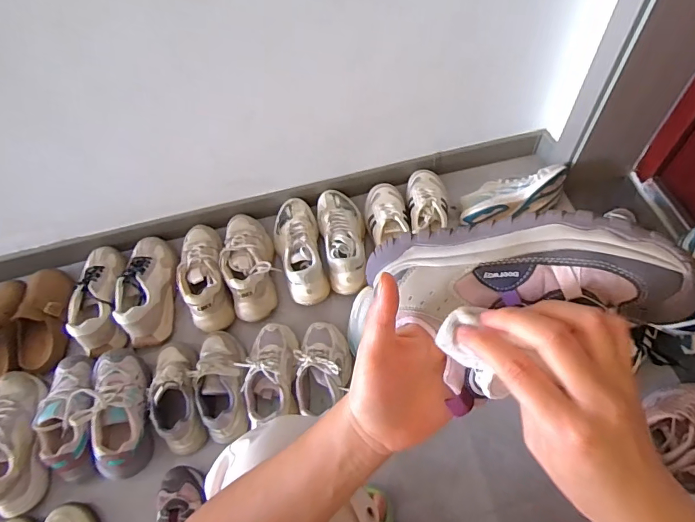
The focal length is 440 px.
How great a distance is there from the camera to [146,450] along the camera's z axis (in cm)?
81.2

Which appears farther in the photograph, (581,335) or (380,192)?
(380,192)

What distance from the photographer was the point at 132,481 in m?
0.817

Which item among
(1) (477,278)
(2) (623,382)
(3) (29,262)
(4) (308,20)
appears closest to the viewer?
(2) (623,382)

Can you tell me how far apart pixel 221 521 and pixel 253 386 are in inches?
19.57

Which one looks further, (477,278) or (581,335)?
(477,278)

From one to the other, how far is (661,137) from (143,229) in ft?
3.860

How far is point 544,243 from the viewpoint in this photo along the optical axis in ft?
0.918

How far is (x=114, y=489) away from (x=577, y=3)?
122.5cm

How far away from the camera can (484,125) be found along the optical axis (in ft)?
3.406

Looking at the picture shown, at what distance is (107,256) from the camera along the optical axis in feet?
3.326

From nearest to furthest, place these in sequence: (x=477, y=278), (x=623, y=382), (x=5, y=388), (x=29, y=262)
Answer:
1. (x=623, y=382)
2. (x=477, y=278)
3. (x=5, y=388)
4. (x=29, y=262)

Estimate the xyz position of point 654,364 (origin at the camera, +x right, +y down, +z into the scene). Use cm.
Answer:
(58.4, 19.7, 80.7)

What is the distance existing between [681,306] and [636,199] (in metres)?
0.919

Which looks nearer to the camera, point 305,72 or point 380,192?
point 305,72

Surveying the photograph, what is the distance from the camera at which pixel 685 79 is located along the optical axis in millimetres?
840

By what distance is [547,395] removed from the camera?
0.229 meters

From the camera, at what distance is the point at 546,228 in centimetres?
27.9

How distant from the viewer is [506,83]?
0.952 m

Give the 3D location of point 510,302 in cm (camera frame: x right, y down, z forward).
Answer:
(10.8, 2.8, 28.6)

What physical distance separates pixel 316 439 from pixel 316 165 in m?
0.809

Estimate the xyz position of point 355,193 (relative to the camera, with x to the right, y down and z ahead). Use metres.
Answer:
(0.022, -0.162, 1.078)

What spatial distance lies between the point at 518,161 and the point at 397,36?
17.44 inches
